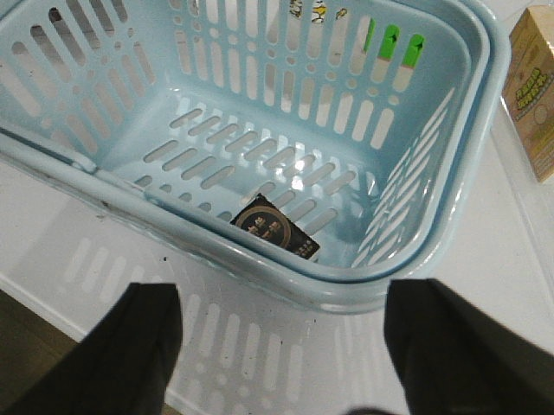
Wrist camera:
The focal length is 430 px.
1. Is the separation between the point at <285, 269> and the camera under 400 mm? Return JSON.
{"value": true}
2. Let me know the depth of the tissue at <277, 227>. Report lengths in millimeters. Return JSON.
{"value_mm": 367}
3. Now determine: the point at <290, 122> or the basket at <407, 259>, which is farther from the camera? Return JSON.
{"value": "point at <290, 122>"}
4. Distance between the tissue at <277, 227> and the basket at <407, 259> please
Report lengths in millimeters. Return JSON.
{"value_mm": 183}
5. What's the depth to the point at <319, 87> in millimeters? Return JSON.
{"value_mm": 379}
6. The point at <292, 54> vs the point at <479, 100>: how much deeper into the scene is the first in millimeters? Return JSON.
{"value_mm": 123}
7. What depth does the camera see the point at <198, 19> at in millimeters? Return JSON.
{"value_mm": 381}
